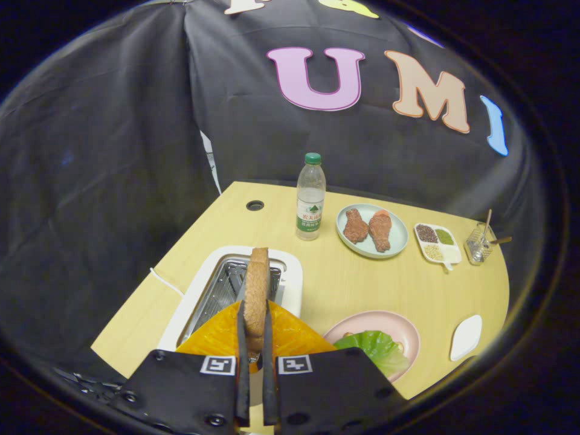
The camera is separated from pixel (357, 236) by 47.7 cm.
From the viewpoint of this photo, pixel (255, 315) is 11.0 cm away.
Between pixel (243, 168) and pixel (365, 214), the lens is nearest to pixel (365, 214).
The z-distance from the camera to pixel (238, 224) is 54.1 cm.
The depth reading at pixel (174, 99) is 47.8 cm.
